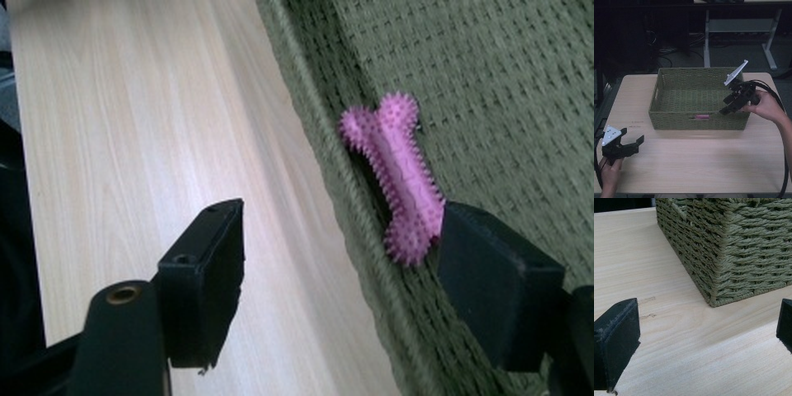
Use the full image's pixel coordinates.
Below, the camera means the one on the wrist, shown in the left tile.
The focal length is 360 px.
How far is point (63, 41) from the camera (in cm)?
35.3
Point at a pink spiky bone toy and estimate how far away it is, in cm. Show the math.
Position in the image: (395, 177)
Endpoints: (376, 110), (426, 249)
Apparent span = sqrt((426 - 376)^2 + (249 - 110)^2) = 148 px
Real span ≈ 10.1 cm
Distance from the camera = focal length * real span / apparent span = 360 * 10.1 / 148 = 24.6 cm
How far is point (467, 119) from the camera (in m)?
0.269
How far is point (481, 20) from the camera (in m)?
0.290
